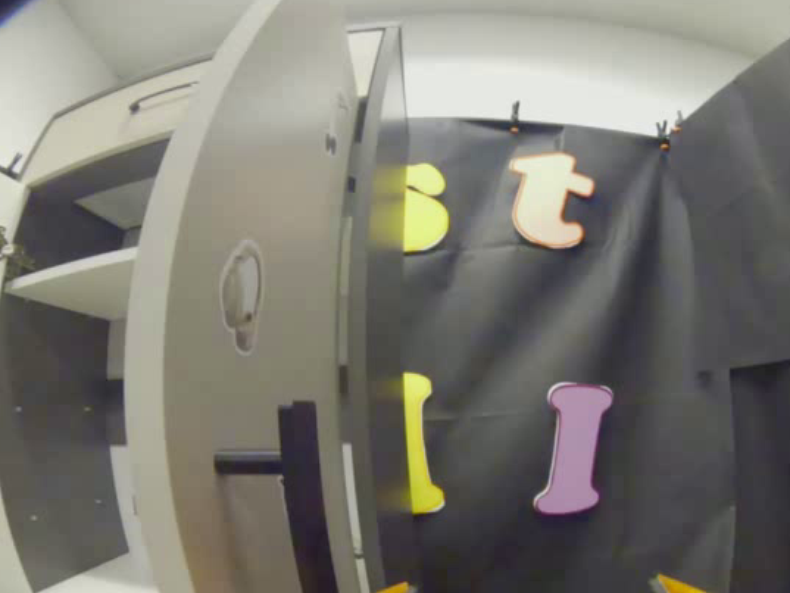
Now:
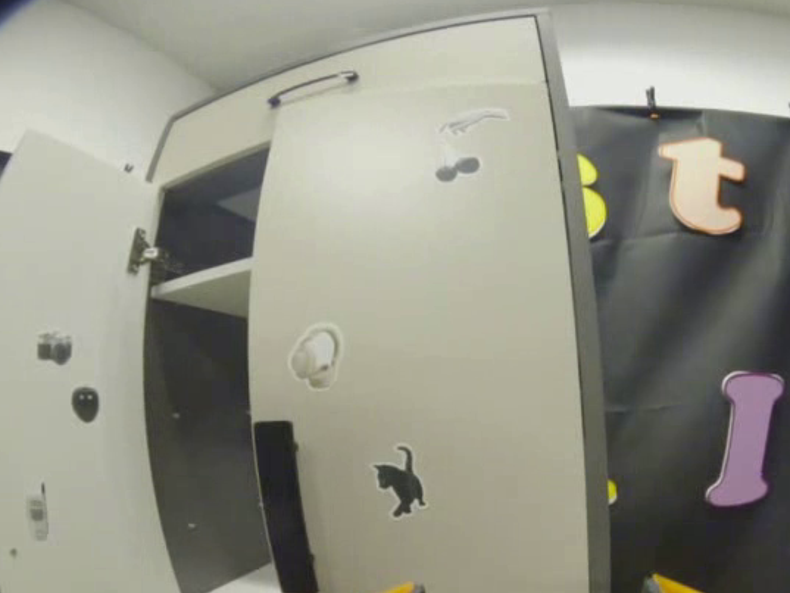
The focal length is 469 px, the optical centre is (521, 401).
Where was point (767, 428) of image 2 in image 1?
[595, 438]
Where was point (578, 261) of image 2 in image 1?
[355, 267]
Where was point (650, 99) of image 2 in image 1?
[515, 113]
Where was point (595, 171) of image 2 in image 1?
[442, 182]
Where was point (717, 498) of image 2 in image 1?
[545, 506]
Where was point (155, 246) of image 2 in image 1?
[12, 243]
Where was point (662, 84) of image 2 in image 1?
[529, 98]
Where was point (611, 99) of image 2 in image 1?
[475, 111]
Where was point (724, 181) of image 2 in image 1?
[571, 196]
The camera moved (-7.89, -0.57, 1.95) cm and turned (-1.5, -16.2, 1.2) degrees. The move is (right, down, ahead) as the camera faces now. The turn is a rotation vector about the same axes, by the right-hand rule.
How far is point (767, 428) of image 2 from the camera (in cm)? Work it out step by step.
Match in image 1: (595, 438)
Lens distortion: too large to triangulate
Depth ≈ 81.7 cm
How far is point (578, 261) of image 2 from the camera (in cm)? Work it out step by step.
Match in image 1: (355, 267)
Lens distortion: too large to triangulate
Depth ≈ 34.6 cm
